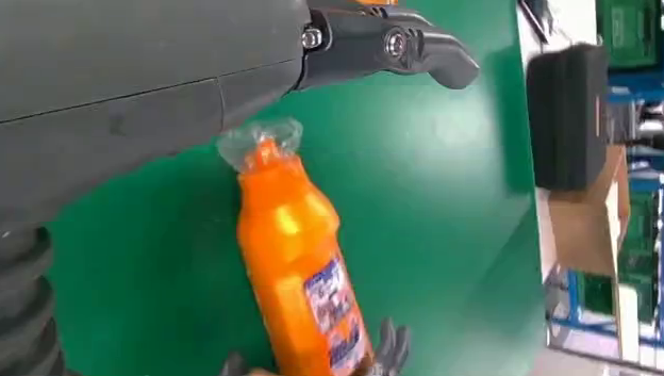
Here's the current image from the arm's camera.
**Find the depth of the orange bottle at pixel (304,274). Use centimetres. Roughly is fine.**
34 cm

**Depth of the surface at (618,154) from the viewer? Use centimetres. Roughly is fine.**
96 cm

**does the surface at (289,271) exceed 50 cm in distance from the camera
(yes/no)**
no

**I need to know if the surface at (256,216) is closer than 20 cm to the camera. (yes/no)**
no

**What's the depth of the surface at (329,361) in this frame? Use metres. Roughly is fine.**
0.36 m

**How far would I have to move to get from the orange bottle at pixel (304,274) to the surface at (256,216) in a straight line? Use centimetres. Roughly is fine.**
5 cm

